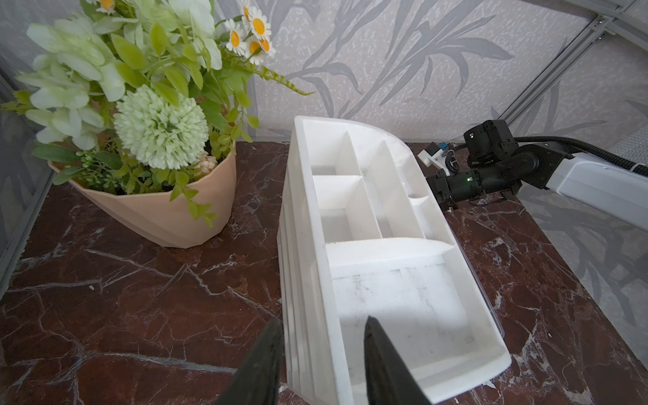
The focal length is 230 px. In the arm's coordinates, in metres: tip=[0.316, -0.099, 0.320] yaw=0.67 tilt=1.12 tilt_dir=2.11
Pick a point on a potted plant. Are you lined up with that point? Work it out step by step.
Potted plant: pixel (138, 102)
Where the gripper would land, going straight down: (272, 365)
Error right in the picture ≈ -0.134 m
Error up in the picture ≈ 0.140 m
Picture right, in the arm's axes = (cos(yaw), sin(yaw)) = (cos(0.67), sin(0.67)) = (0.784, 0.621)
Picture up, in the arm's axes = (-sin(yaw), cos(yaw)) = (-0.621, 0.784)
Move = error right × picture right + error up × picture up = -0.134 × (0.784, 0.621) + 0.140 × (-0.621, 0.784) = (-0.192, 0.027) m
Goal = tip + move = (0.316, -0.099) + (-0.192, 0.027) = (0.124, -0.072) m
Distance to move = √((-0.192)² + 0.027²) = 0.194 m
Lined up (within 0.02 m)? 0.194 ≥ 0.02, so no
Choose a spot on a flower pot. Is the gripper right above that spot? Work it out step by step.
Flower pot: pixel (160, 220)
Where the gripper would land, going straight down: (272, 365)
Error right in the picture ≈ -0.162 m
Error up in the picture ≈ 0.135 m
Picture right, in the arm's axes = (cos(yaw), sin(yaw)) = (cos(0.67), sin(0.67)) = (0.784, 0.621)
Picture up, in the arm's axes = (-sin(yaw), cos(yaw)) = (-0.621, 0.784)
Move = error right × picture right + error up × picture up = -0.162 × (0.784, 0.621) + 0.135 × (-0.621, 0.784) = (-0.211, 0.005) m
Goal = tip + move = (0.316, -0.099) + (-0.211, 0.005) = (0.105, -0.094) m
Distance to move = √((-0.211)² + 0.005²) = 0.211 m
Lined up (within 0.02 m)? 0.211 ≥ 0.02, so no
